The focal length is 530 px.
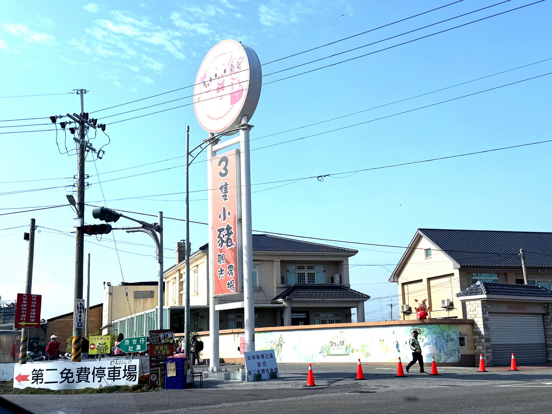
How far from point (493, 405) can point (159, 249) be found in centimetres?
1561

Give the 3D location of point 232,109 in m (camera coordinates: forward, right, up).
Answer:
(20.59, -1.67, 3.77)

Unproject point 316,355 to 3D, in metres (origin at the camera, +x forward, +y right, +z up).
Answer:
(26.48, 2.02, -7.40)

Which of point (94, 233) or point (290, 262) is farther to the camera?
point (290, 262)

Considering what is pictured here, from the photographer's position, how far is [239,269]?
19.5 m

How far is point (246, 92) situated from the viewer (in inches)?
782

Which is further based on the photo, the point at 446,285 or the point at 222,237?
the point at 446,285

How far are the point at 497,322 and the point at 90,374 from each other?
16911mm

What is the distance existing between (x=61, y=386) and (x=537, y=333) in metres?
20.5

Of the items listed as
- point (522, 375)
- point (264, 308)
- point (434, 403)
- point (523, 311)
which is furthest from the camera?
point (264, 308)

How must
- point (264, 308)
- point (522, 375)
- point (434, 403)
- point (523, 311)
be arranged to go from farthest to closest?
point (264, 308)
point (523, 311)
point (522, 375)
point (434, 403)

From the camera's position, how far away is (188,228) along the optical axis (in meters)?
21.2

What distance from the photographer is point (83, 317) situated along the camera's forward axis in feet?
64.4

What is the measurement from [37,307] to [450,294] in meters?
27.9

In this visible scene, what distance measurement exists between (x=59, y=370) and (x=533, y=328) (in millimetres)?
20364

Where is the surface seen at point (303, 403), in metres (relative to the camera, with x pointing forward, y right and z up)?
(11.58, 0.60, -4.28)

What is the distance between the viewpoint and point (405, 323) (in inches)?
897

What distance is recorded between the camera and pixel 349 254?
41.2m

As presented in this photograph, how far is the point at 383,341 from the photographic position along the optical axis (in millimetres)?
23516

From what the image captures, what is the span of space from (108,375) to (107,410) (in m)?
5.13

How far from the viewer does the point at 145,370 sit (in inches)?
667

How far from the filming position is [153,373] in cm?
1650
